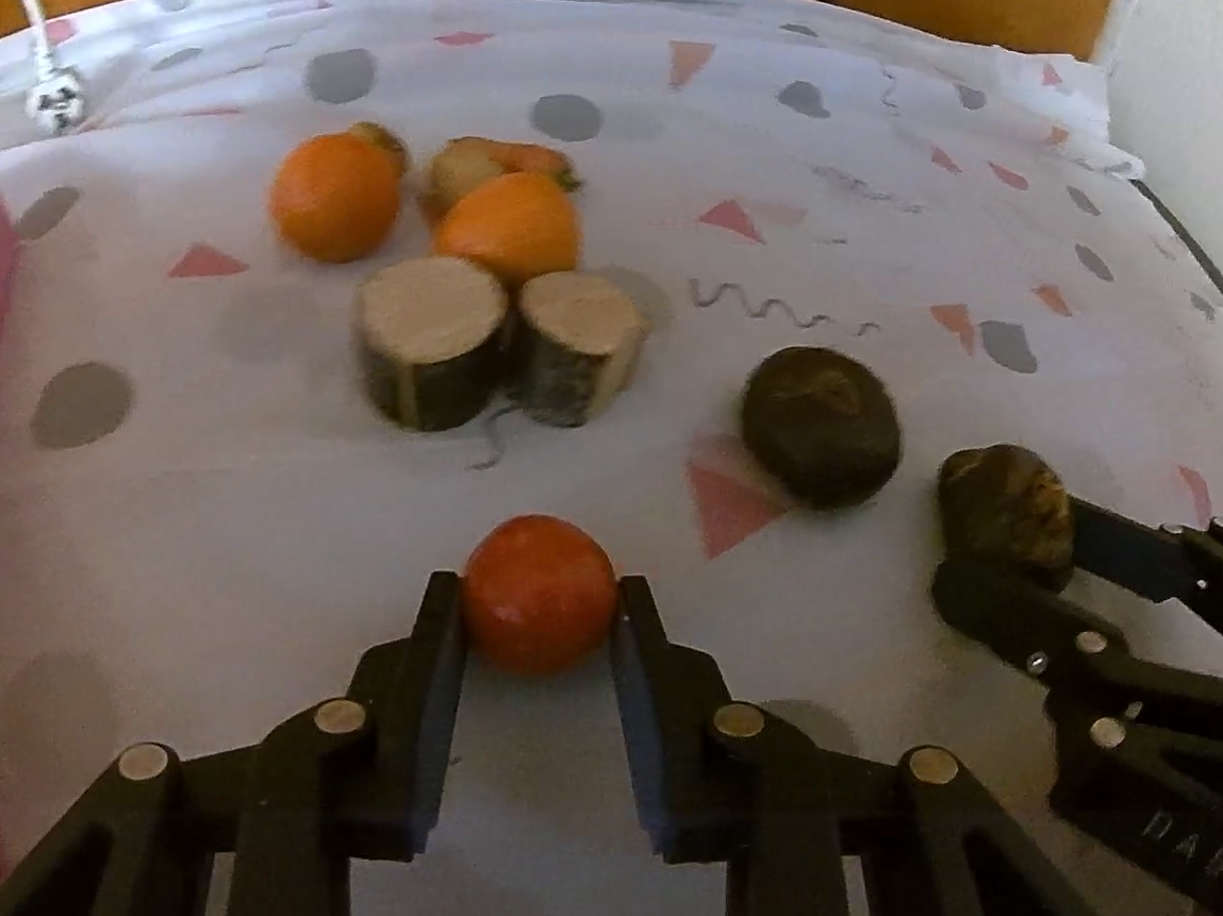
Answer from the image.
Hey, how wide's the red tomato (centimetres)?
Around 2.7 centimetres, I'd say.
How far is the red tomato from where the picture was taken (centimetres)?
The red tomato sits about 10.8 centimetres away.
